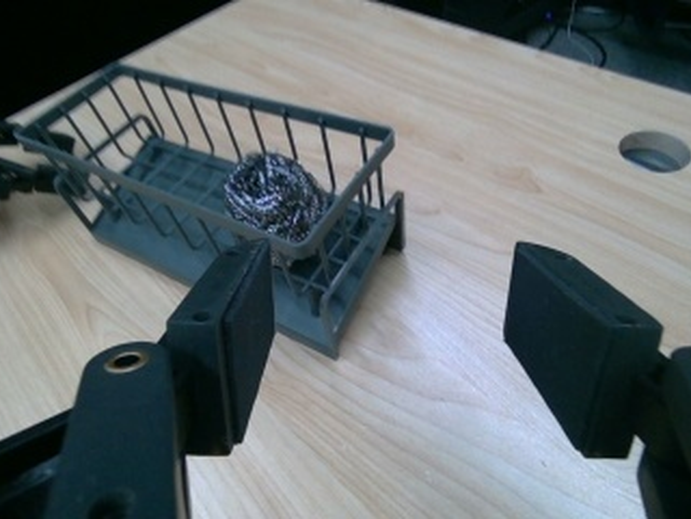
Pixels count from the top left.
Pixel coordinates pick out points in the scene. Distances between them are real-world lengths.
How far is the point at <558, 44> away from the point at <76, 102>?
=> 169.2 cm
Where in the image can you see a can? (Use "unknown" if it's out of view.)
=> unknown
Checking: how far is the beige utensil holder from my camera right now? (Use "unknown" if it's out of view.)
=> unknown
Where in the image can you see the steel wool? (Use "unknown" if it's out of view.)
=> <275, 195>
